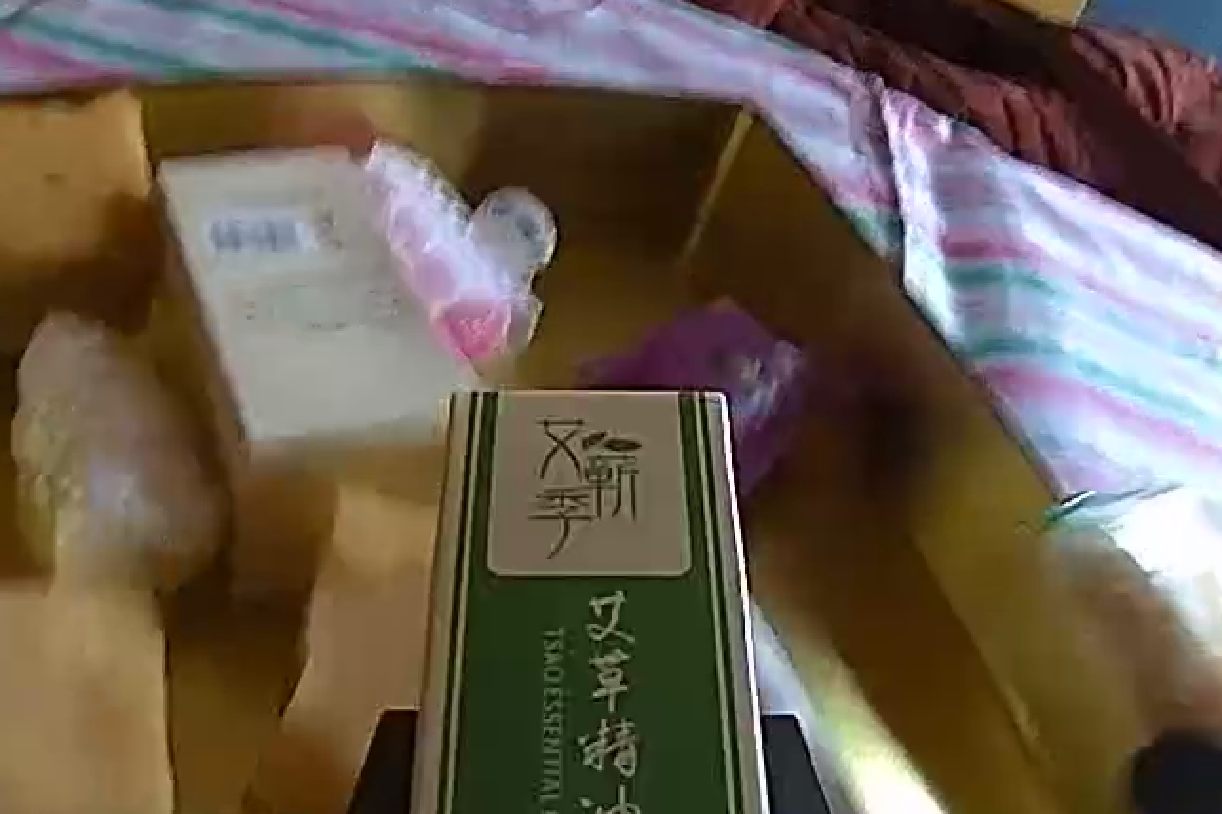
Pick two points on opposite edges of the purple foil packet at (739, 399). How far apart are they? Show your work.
Physical size ~ 4.7 cm
Edges: (646, 336), (792, 436)
Size in pixels = sqrt((792 - 646)**2 + (436 - 336)**2) = 177 px
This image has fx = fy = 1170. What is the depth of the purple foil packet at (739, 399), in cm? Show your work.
Distance = focal length * physical size / size in pixels = 1170 * 4.7 / 177 = 31.1 cm
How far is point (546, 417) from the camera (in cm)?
12.4
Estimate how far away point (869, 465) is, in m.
0.337
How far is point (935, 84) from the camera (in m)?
0.602
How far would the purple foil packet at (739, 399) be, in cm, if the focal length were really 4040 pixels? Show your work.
Distance = focal length * physical size / size in pixels = 4040 * 4.7 / 177 = 107.3 cm
